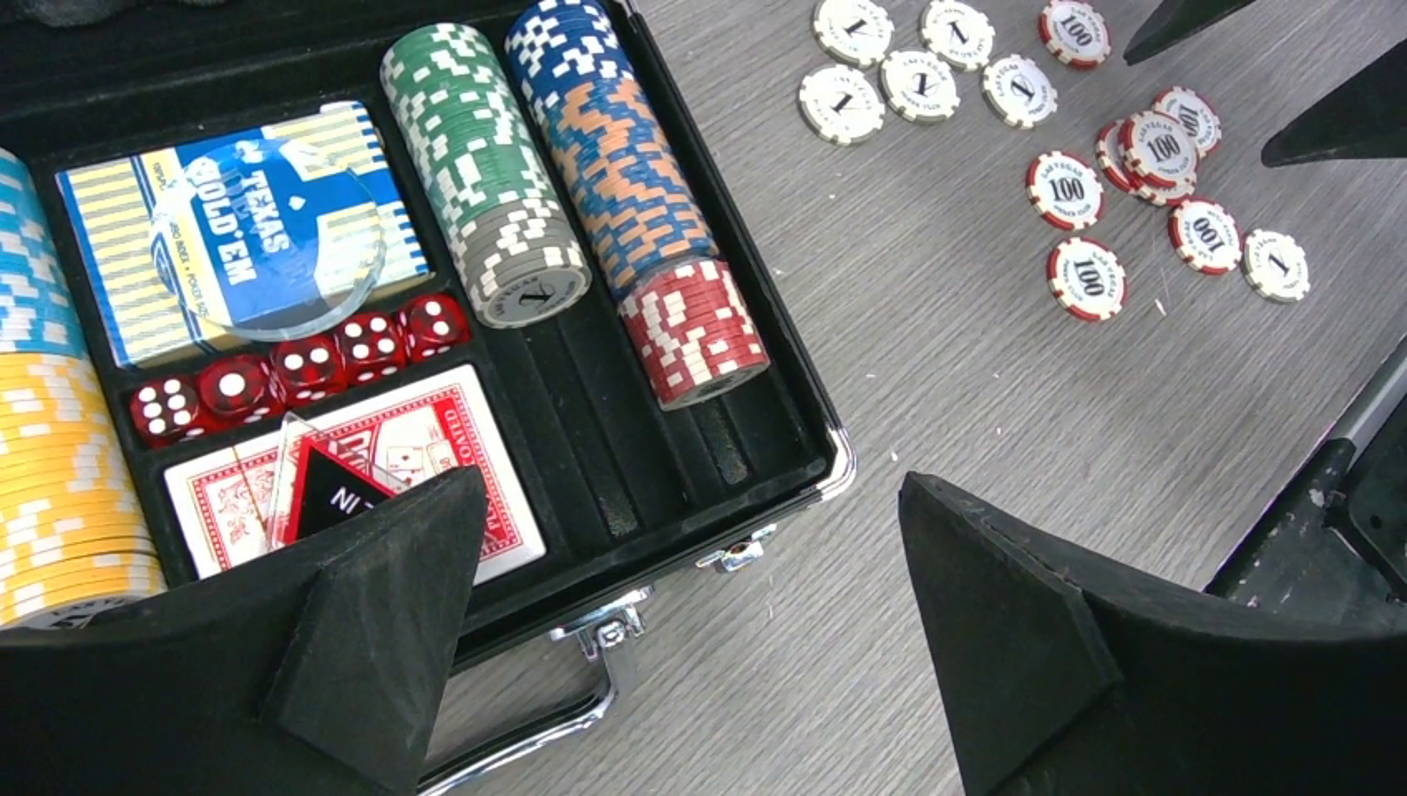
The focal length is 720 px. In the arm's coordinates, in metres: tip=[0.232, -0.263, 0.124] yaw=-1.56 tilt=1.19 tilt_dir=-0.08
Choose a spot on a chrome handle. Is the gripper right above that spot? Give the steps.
Chrome handle: pixel (613, 622)
Going straight down, the gripper lands at: (641, 531)
Error right in the picture ≈ -0.006 m
Error up in the picture ≈ -0.027 m
Picture right, in the arm's axes = (cos(yaw), sin(yaw)) = (cos(-1.56), sin(-1.56)) = (0.011, -1.000)
Picture up, in the arm's axes = (-sin(yaw), cos(yaw)) = (1.000, 0.011)
Move = error right × picture right + error up × picture up = -0.006 × (0.011, -1.000) + (-0.027) × (1.000, 0.011) = (-0.027, 0.006) m
Target = tip + move = (0.232, -0.263) + (-0.027, 0.006) = (0.205, -0.257) m
Distance to move = √((-0.027)² + 0.006²) = 0.028 m
Lined up (within 0.02 m)? 0.028 ≥ 0.02, so no
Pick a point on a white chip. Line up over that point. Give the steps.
White chip: pixel (916, 75)
Going straight down, the gripper lands at: (641, 531)
Error right in the picture ≈ 0.125 m
Error up in the picture ≈ 0.213 m
Picture right, in the arm's axes = (cos(yaw), sin(yaw)) = (cos(-1.56), sin(-1.56)) = (0.011, -1.000)
Picture up, in the arm's axes = (-sin(yaw), cos(yaw)) = (1.000, 0.011)
Move = error right × picture right + error up × picture up = 0.125 × (0.011, -1.000) + 0.213 × (1.000, 0.011) = (0.214, -0.123) m
Target = tip + move = (0.232, -0.263) + (0.214, -0.123) = (0.446, -0.386) m
Distance to move = √(0.214² + (-0.123)²) = 0.247 m
Lined up already (within 0.02 m)? 0.247 ≥ 0.02, so no
